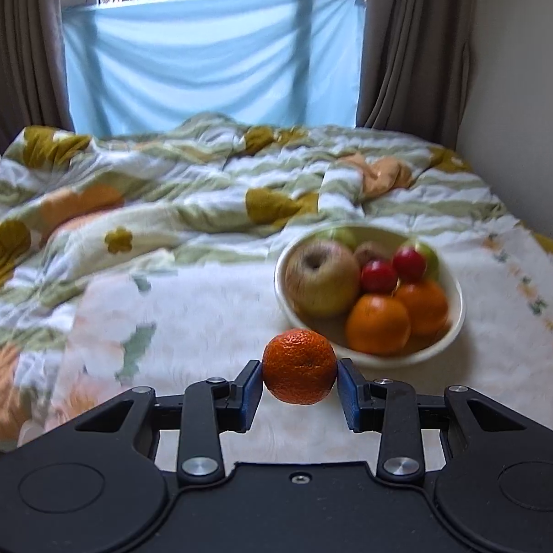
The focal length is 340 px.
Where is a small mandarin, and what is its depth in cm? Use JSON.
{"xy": [300, 365], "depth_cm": 12.5}
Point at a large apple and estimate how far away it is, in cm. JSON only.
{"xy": [323, 282], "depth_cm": 28.6}
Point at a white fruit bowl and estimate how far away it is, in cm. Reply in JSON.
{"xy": [456, 319], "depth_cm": 30.0}
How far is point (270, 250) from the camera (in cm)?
64.5
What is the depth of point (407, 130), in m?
1.309
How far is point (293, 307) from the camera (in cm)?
30.3
